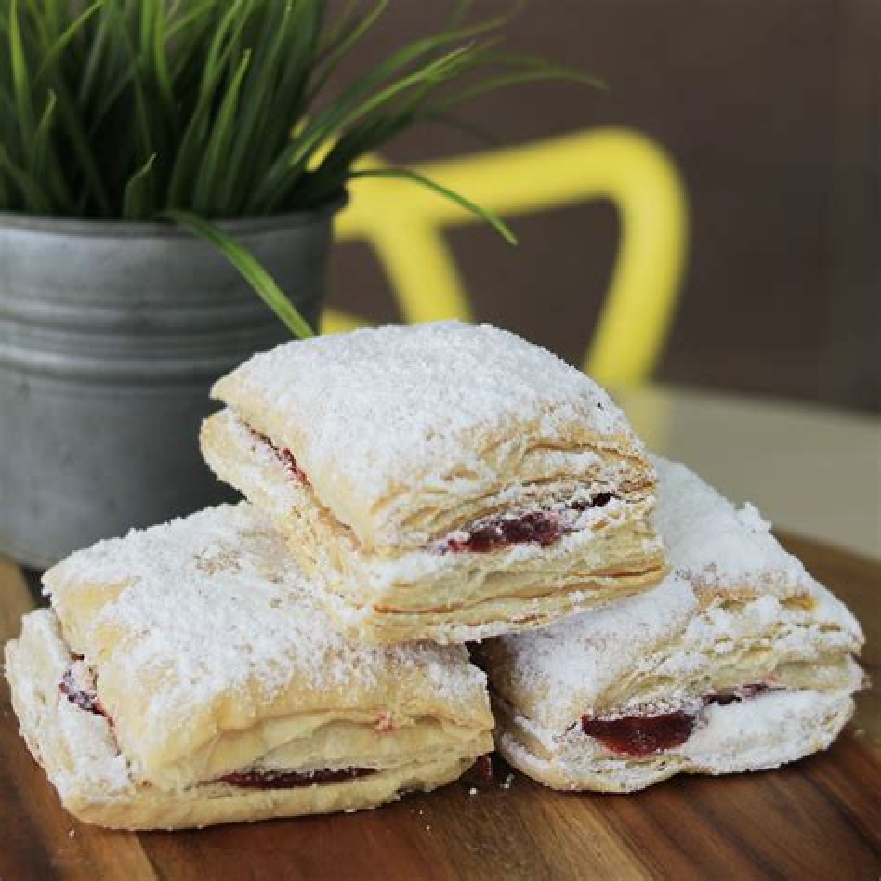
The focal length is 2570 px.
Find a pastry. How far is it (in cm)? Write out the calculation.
Position in the image: (441, 478)
Endpoints: (214, 415), (657, 541)
Span in the image = sqrt((657 - 214)^2 + (541 - 415)^2) = 461 px
Physical span ≈ 8.5 cm
Depth = focal length * physical span / span in the image = 2570 * 8.5 / 461 = 47.4 cm
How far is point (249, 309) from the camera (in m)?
0.568
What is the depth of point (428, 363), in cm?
49.3
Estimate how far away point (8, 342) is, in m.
0.569
